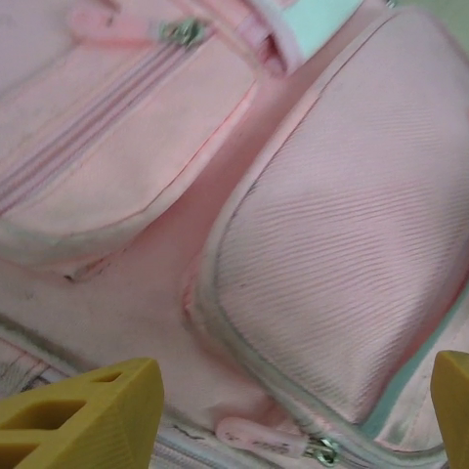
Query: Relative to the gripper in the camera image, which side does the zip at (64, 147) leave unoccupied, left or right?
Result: Right
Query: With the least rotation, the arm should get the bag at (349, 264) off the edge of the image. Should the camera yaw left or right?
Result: Left
